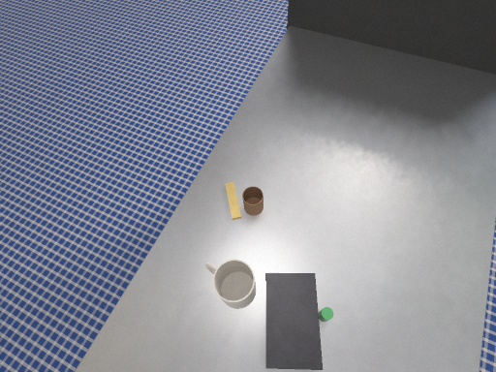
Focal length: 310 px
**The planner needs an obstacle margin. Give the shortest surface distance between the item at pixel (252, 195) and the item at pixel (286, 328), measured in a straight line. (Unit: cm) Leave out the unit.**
15.8

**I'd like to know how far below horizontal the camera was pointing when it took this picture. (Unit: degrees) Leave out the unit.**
62

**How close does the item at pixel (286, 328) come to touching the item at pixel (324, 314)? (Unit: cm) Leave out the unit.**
0.8

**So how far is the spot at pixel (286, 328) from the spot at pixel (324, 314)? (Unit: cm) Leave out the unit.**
8.3

